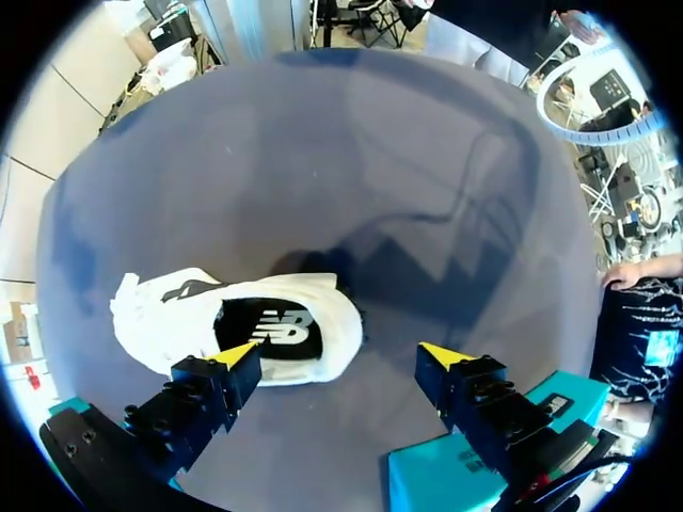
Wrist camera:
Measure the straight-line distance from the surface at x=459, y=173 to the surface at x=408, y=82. 0.178 meters
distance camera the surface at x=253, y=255 0.228 meters
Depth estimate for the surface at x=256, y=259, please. 0.228 meters
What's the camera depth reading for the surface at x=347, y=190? 0.241 meters
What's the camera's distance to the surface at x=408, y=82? 0.266 meters
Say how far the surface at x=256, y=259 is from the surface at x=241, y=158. 0.129 meters
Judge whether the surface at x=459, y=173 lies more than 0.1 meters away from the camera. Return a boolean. true
